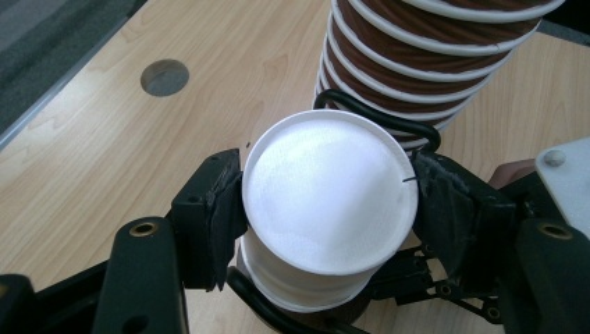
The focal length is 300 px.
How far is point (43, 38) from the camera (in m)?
1.18
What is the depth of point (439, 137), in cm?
15.4
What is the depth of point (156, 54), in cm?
32.7
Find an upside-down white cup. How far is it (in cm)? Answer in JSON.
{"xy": [327, 188], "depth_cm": 9.7}
